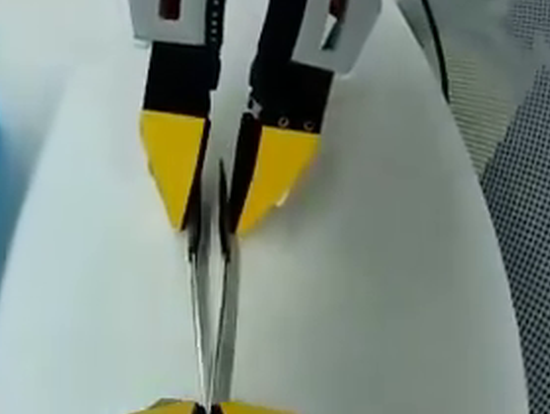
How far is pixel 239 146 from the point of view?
5.75 inches

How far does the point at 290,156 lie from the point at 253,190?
1.7 cm

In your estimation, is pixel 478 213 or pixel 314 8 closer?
pixel 314 8

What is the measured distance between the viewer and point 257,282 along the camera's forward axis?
6.08 inches

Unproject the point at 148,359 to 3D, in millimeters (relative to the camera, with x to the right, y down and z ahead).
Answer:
(-41, 52, 129)

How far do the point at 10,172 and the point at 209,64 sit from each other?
0.338 feet

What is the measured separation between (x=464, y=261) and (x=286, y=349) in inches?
3.92

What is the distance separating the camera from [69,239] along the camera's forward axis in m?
0.144

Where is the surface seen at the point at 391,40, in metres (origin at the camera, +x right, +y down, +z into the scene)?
(0.088, -0.120, 0.279)

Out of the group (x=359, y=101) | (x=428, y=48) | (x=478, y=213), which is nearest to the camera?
(x=478, y=213)

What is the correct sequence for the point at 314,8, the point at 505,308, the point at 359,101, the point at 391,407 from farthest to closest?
the point at 359,101, the point at 505,308, the point at 391,407, the point at 314,8

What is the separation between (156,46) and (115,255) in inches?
3.05

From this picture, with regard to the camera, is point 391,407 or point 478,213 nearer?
point 391,407

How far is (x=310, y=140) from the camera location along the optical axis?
0.139 metres

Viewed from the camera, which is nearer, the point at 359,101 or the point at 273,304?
the point at 273,304

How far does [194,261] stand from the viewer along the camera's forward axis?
0.151 meters

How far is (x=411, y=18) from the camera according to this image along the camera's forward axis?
0.319 m

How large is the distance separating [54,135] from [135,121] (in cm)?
3.9

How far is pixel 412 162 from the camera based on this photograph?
211 millimetres

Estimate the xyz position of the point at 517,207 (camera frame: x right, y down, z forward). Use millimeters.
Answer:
(164, 0, 245)

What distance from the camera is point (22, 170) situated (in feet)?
0.509

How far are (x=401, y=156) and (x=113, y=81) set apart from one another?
0.154 metres

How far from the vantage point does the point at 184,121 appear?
0.126 metres
